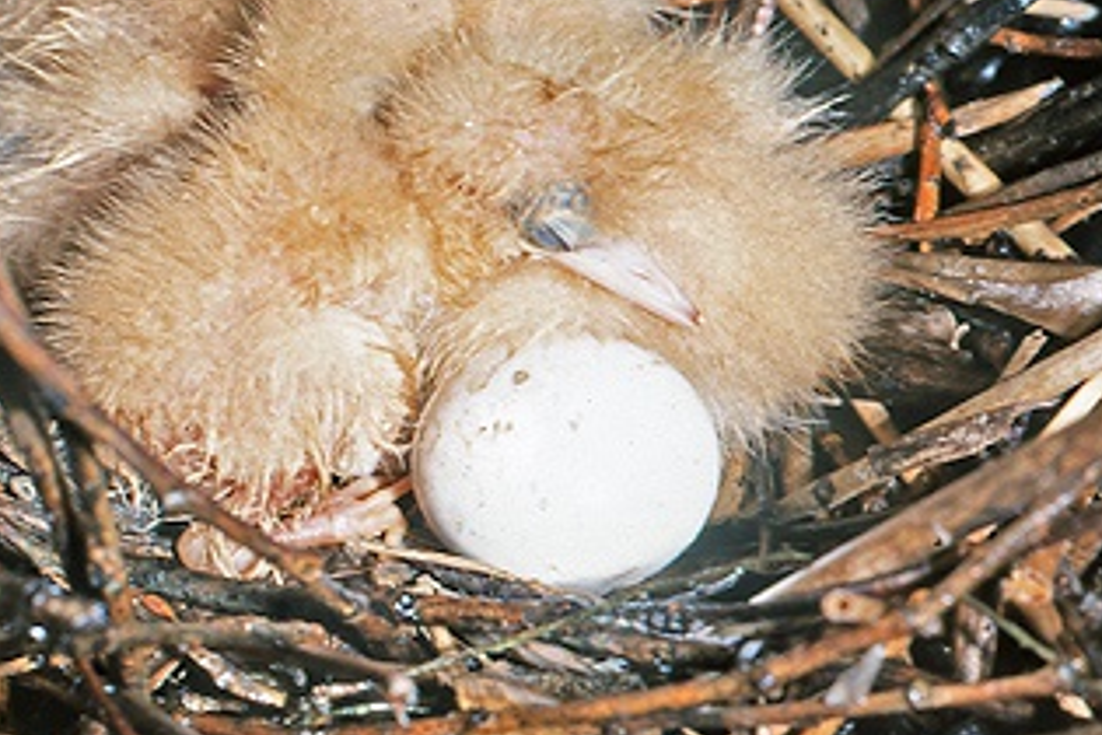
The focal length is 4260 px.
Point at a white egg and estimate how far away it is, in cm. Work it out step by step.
Location: (568, 463)
Edge pixels: (418, 463), (722, 463)
Size in pixels = 722 − 418 = 304 px
Actual size ≈ 2.9 cm
Depth = focal length × actual size ÷ size in pixels = 4260 × 2.9 ÷ 304 = 40.6 cm
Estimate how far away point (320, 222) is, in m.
0.430
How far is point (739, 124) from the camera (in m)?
0.440
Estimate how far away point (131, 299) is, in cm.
42.5
